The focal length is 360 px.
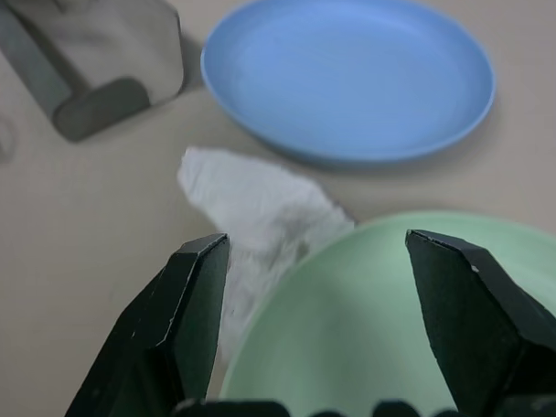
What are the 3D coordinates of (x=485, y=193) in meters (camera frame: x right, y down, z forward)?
(0.114, -0.008, 0.197)

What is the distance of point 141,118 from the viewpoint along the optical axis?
0.739 feet

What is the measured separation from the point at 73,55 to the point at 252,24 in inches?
5.12

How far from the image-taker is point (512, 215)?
191mm

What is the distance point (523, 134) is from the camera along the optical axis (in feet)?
0.729

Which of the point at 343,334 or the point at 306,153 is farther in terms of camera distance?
the point at 306,153

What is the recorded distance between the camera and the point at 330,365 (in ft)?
0.476

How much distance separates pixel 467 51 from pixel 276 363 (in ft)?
0.827

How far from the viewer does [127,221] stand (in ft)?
0.602

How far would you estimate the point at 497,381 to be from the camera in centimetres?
6.5

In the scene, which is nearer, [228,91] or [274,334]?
[274,334]

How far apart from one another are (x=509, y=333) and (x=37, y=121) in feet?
0.855

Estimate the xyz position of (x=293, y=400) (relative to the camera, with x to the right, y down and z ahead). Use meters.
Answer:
(0.006, 0.073, 0.137)

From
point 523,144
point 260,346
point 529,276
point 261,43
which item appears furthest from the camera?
point 261,43

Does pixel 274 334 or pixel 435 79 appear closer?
pixel 274 334

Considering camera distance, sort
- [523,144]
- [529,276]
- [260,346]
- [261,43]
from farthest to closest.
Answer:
[261,43], [523,144], [529,276], [260,346]

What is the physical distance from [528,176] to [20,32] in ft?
1.098

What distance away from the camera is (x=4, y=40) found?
0.239 meters

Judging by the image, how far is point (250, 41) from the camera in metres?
0.265

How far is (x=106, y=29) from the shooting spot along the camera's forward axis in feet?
0.907

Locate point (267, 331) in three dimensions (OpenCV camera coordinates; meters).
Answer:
(-0.004, 0.049, 0.143)

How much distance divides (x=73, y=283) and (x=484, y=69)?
0.917 feet

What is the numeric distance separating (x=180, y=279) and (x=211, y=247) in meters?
0.016
